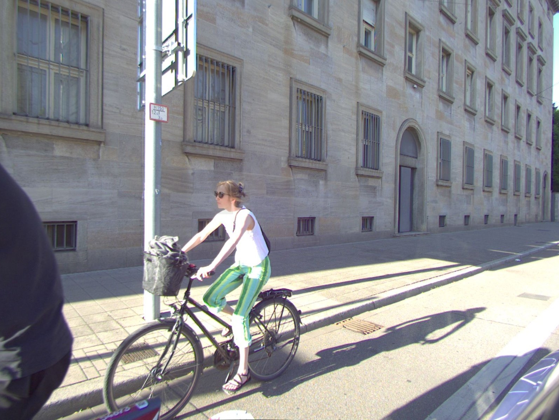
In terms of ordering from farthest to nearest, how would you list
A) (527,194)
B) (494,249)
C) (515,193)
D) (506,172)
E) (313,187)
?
(527,194)
(515,193)
(506,172)
(494,249)
(313,187)

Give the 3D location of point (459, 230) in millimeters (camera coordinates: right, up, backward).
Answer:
(9043, -975, -18326)

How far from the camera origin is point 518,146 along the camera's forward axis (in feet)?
86.8

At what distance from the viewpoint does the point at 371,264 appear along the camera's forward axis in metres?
8.15

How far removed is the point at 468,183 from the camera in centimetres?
1922

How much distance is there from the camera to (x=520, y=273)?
27.7 ft

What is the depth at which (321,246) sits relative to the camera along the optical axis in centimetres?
1050

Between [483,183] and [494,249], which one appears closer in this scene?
[494,249]

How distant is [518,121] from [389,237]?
19428 millimetres

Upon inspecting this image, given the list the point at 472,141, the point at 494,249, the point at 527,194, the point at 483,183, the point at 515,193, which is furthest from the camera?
the point at 527,194

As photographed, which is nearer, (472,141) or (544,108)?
(472,141)

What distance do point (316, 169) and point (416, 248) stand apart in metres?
3.90

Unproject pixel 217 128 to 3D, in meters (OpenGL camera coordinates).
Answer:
(-1.52, 1.92, -8.40)

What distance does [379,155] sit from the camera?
13155 mm

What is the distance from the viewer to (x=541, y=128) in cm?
3198

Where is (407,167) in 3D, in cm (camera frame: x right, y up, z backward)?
(542, 173, -1528)

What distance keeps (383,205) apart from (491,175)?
12316 millimetres

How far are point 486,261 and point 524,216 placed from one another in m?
22.4

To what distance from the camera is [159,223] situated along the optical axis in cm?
415

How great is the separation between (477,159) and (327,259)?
1605cm

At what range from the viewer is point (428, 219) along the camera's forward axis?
16.0 meters

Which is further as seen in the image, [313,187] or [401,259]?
[313,187]

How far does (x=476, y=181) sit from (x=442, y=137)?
4.91 m
